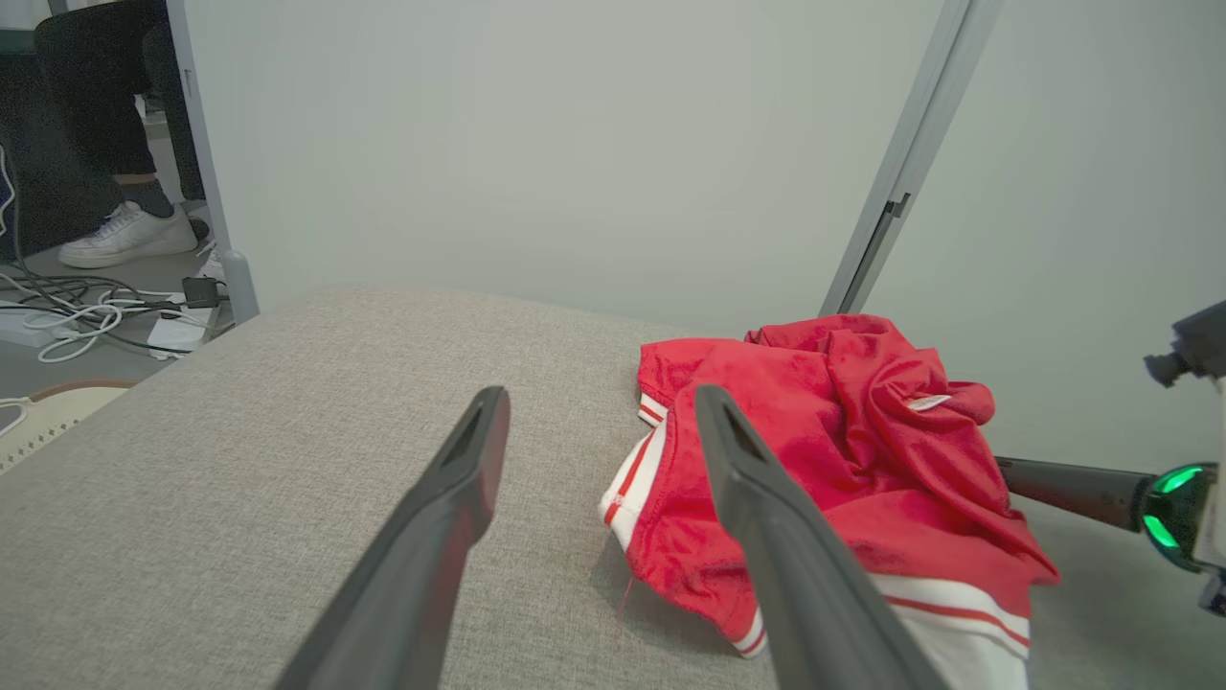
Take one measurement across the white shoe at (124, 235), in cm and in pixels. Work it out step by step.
Real size ≈ 14.1 cm
Endpoints: (119, 205), (130, 261)
Size in the image = √((130 - 119)² + (261 - 205)²) = 57 px
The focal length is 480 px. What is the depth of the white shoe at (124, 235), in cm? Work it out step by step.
Depth = focal length · real size / size in the image = 480 · 14.1 / 57 = 118.7 cm
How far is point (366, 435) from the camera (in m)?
0.26
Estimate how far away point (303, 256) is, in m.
0.73
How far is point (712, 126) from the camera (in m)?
0.61
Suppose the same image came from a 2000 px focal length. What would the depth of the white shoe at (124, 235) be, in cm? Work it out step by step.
Depth = focal length · real size / size in the image = 2000 · 14.1 / 57 = 494.7 cm
